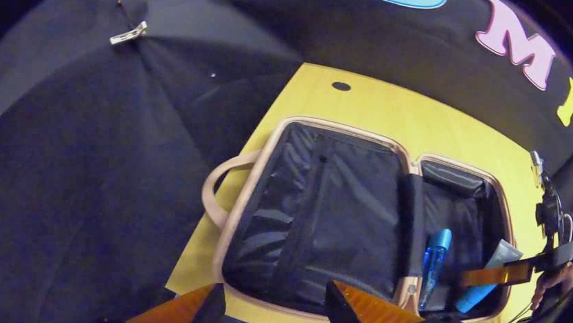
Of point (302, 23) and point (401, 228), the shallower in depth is point (401, 228).
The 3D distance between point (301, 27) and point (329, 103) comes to 29.1 cm.
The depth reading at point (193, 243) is 28.4 cm.
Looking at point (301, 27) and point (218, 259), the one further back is point (301, 27).
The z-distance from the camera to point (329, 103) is 53.7 cm.
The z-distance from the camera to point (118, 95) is 40.8 cm.
